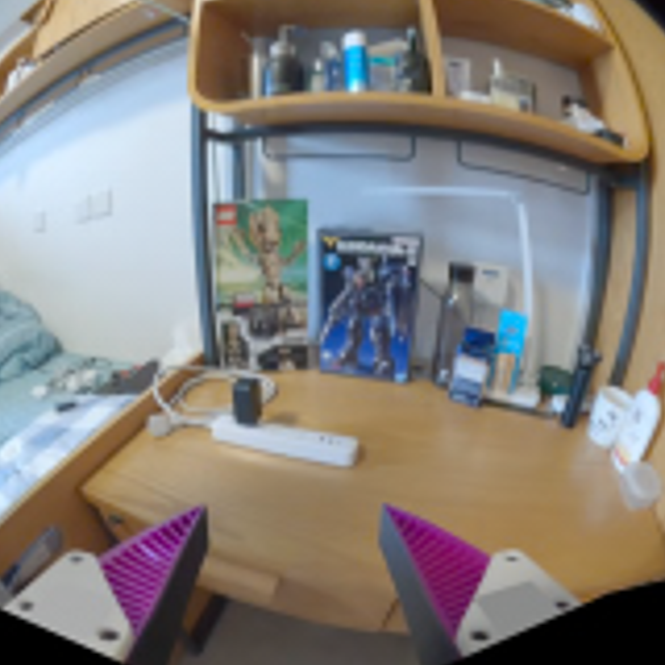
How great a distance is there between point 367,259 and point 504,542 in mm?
516

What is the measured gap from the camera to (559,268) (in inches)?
28.72

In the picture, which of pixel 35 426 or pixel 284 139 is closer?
pixel 35 426

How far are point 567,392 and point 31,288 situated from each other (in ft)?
6.321

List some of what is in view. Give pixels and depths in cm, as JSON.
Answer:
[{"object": "white power strip", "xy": [288, 438], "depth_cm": 51.6}, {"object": "dark charger", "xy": [243, 396], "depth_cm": 52.6}, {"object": "wooden desk", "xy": [363, 488], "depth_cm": 45.8}]

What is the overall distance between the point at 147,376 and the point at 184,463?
601 millimetres

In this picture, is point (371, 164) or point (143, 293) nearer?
point (371, 164)

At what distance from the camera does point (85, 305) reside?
111.3cm

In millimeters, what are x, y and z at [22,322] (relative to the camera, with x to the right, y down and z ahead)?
(-1270, -83, 1100)

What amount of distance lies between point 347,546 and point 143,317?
986mm

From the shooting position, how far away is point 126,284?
1035mm

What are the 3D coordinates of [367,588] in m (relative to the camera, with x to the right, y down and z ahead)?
(0.046, 0.266, 0.314)

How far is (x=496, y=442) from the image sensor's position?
55.3 centimetres

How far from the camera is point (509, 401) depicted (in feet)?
2.170

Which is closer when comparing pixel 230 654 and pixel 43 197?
pixel 230 654

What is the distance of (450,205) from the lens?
76.1 centimetres

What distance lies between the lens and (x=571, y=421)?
57.7 centimetres

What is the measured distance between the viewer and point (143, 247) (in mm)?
976
